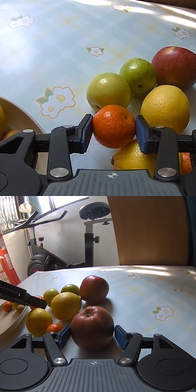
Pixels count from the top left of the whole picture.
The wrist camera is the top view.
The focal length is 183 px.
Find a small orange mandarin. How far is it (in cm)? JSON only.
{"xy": [114, 127], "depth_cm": 12.9}
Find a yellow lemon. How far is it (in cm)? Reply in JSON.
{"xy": [131, 158], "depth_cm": 13.4}
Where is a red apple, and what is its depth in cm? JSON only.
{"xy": [176, 67], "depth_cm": 21.8}
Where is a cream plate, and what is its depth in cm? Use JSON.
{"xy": [23, 113], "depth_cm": 15.4}
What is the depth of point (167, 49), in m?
0.230
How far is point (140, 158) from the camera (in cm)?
13.1
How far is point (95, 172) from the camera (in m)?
0.060
